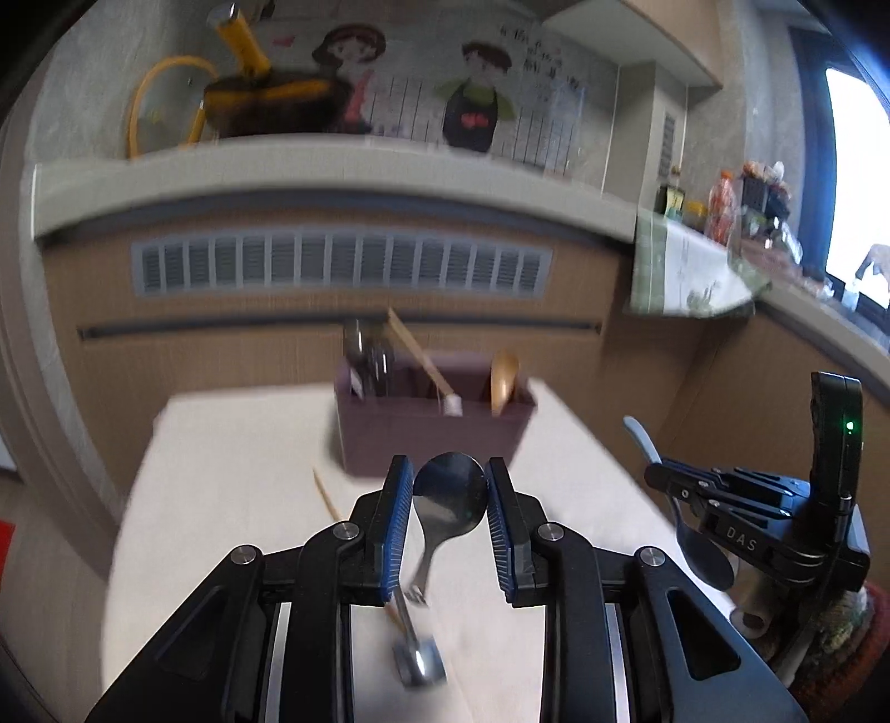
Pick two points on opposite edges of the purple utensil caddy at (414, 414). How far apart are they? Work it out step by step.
Physical size ≈ 18.2 cm
Edges: (338, 419), (535, 407)
Size in pixels = sqrt((535 - 338)^2 + (419 - 407)^2) = 197 px
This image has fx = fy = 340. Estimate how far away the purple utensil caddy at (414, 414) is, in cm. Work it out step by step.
Distance from the camera = focal length * physical size / size in pixels = 340 * 18.2 / 197 = 31.4 cm
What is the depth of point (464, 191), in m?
0.37
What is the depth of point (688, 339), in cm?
70.6
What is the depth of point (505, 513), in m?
0.09
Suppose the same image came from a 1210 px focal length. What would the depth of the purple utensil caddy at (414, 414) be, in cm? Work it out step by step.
Distance from the camera = focal length * physical size / size in pixels = 1210 * 18.2 / 197 = 111.8 cm
